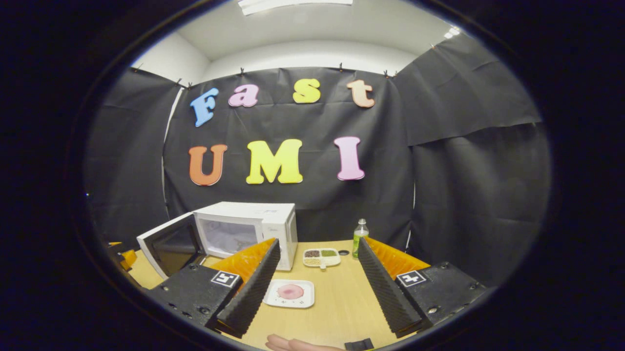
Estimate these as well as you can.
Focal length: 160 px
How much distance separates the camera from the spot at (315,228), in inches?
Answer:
35.3 in
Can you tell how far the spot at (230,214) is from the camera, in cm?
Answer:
51.0 cm
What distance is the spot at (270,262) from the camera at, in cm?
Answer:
10.6 cm
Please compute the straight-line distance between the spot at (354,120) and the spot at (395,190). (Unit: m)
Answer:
0.575 m
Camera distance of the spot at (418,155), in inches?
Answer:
32.5 in
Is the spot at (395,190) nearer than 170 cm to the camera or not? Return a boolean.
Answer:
True
